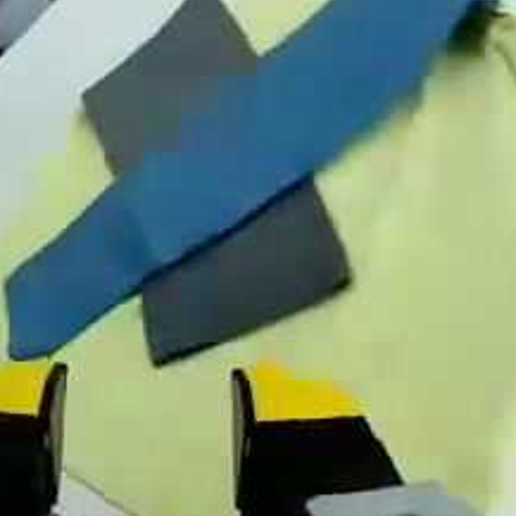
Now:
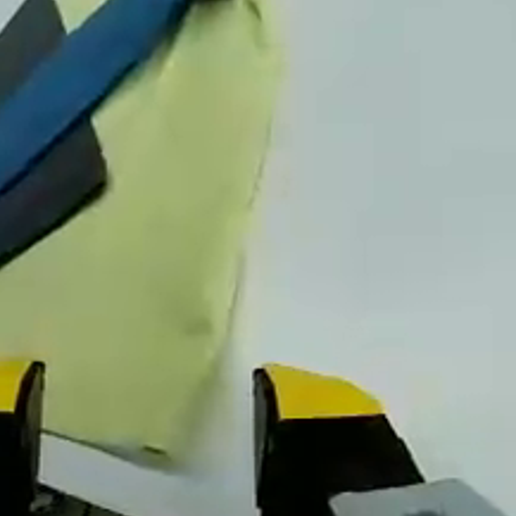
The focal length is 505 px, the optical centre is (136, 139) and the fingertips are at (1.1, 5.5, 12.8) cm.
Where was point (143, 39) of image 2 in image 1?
[384, 94]
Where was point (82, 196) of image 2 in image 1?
[318, 291]
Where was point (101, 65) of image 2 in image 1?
[321, 112]
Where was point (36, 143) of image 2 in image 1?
[241, 201]
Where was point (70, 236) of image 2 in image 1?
[303, 338]
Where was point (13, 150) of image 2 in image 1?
[202, 199]
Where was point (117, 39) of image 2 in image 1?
[341, 81]
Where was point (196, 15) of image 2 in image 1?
[442, 72]
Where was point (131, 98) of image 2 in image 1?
[369, 166]
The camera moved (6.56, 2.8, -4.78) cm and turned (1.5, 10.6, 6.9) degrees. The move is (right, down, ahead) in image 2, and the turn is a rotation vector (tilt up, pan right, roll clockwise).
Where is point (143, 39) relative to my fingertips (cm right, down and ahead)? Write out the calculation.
Match in image 1: (384, 94)
Lens distortion: too large to triangulate
Depth by eye ≈ 28.0 cm
Right of the camera ≈ 0.4 cm
Down from the camera ≈ -5.7 cm
From the fingertips = (right, down, depth) − fingertips = (0.4, -5.7, 28.0) − (1.1, 5.5, 12.8) = (-0.7, -11.2, 15.2) cm
Would closing now pinch that exact spot? no
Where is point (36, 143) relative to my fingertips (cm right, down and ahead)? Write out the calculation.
Match in image 1: (241, 201)
Lens distortion: small
With the camera's turn undone = (241, 201) rotated by (-1.5, -10.6, -6.9) degrees = (154, 206)
Shift in x = 154 − 36 = 118 px
Pixels from centre = 154 − 136 = 18 px
Depth = (focal length × move right − pixels from centre × move ahead) ÷ shift = (505 × 6.56 − 18 × (-4.78)) ÷ 118 = (3312.8 − (-86.04)) ÷ 118 = 3398.84 ÷ 118 = 28.8 cm
Right of the camera = (x − centre x) × depth ÷ focal length = (36 − 136) × 28.8 ÷ 505 = -5.7 cm
Down from the camera = (y − centre y) × depth ÷ focal length = (143 − 139) × 28.8 ÷ 505 = 0.2 cm
From the fingertips = (right, down, depth) − fingertips = (-5.7, 0.2, 28.8) − (1.1, 5.5, 12.8) = (-6.8, -5.3, 16.0) cm
Would closing now pinch that exact spot? no
